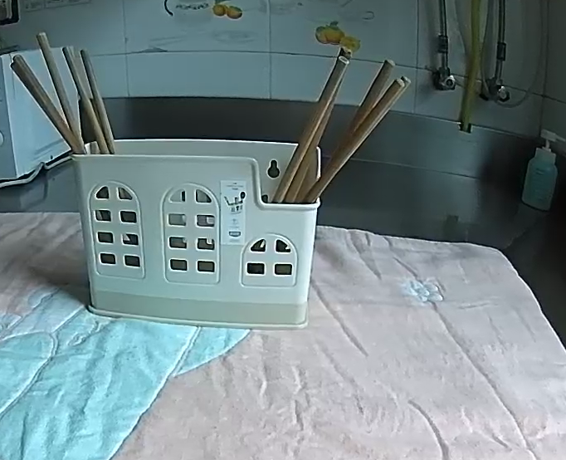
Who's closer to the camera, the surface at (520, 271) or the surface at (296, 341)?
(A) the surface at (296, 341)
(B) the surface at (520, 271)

A

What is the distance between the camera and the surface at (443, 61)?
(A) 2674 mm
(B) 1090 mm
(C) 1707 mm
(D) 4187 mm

B

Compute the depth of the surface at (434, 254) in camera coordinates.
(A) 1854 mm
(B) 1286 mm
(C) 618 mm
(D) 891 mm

C

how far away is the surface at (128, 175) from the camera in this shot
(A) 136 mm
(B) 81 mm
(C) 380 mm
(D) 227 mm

C

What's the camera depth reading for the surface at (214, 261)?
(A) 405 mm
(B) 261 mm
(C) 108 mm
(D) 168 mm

A

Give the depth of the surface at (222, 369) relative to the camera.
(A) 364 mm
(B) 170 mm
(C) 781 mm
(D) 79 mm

A

